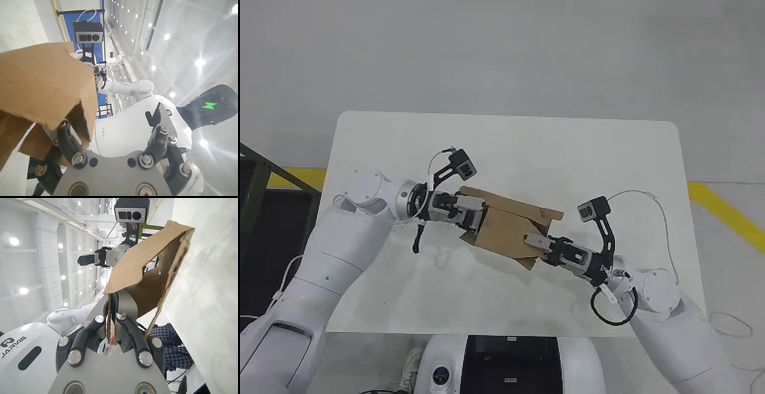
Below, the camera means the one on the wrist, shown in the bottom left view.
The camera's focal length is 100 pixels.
I'm wondering how far pixel (55, 203) is from pixel (30, 249). (Unit: m) Tell me briefly.

Roughly 2.07 meters in a straight line.

What's the depth of pixel (208, 315) in this frame in m? Tell me briefly.

0.23 meters.

Guess how far pixel (55, 203) is from the lens. (Unit: m) Tell me briefly.

Around 3.12 meters.

what depth is pixel (32, 309) at
(Unit: m) Tell me briefly.

3.64 meters.

Depth of pixel (39, 385) from the viewer in m? Tell me briefly.

Depth: 0.21 meters.

Is it more than 7 meters from the camera to pixel (30, 249)? Write 1 for yes and 0 for no.

0

Where along the depth axis is pixel (85, 240), counting from the camera in m? Tell me briefly.

Depth: 5.52 meters.

So how far away from us is pixel (191, 375) in this picture in m? Tell me briefly.

I'd estimate 0.52 meters.

